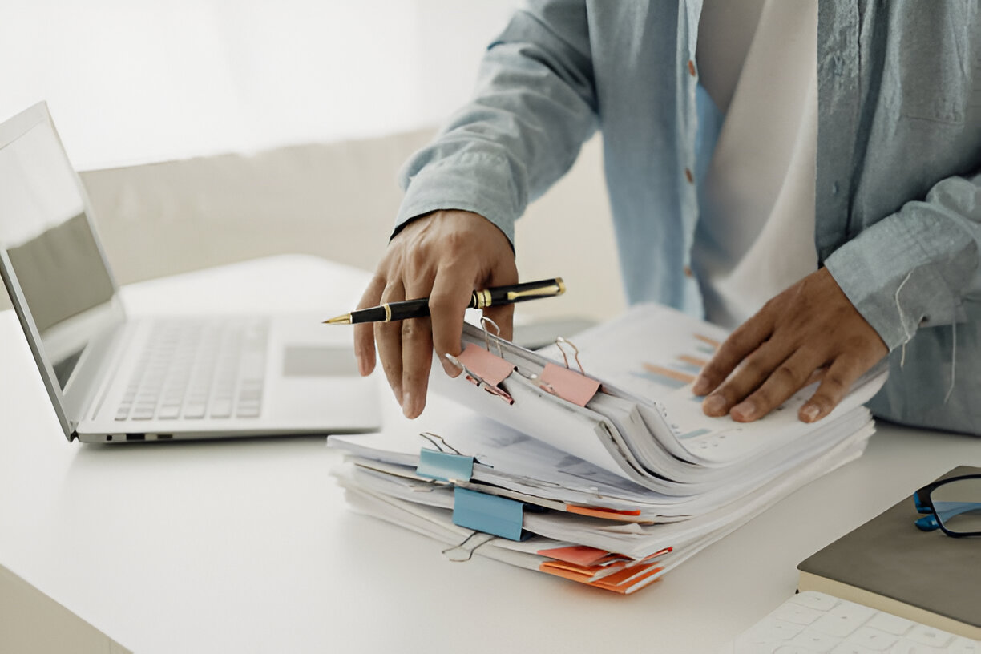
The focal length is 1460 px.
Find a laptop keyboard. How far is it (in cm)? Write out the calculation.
Pixel: (200, 371)
Opposite edges: (123, 396), (267, 349)
Size in the image = √((267 − 123)² + (396 − 349)²) = 151 px
Actual size ≈ 10.4 cm
Distance from the camera = focal length × actual size ÷ size in the image = 1460 × 10.4 ÷ 151 = 100.6 cm
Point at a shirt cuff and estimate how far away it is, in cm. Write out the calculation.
Pixel: (903, 276)
Opposite edges: (829, 258), (962, 288)
Size in the image = √((962 − 829)² + (288 − 258)²) = 136 px
Actual size ≈ 8.1 cm
Distance from the camera = focal length × actual size ÷ size in the image = 1460 × 8.1 ÷ 136 = 87.0 cm
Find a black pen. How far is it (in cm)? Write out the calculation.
Pixel: (475, 301)
Opposite edges: (324, 323), (563, 285)
Size in the image = √((563 − 324)² + (323 − 285)²) = 242 px
Actual size ≈ 13.7 cm
Distance from the camera = focal length × actual size ÷ size in the image = 1460 × 13.7 ÷ 242 = 82.7 cm
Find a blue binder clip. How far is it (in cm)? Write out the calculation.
Pixel: (487, 513)
Opposite edges: (454, 502), (522, 525)
Size in the image = √((522 − 454)² + (525 − 502)²) = 72 px
Actual size ≈ 3.8 cm
Distance from the camera = focal length × actual size ÷ size in the image = 1460 × 3.8 ÷ 72 = 77.1 cm
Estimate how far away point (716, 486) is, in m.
0.776
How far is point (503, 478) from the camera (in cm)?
76.9
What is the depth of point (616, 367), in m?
0.936
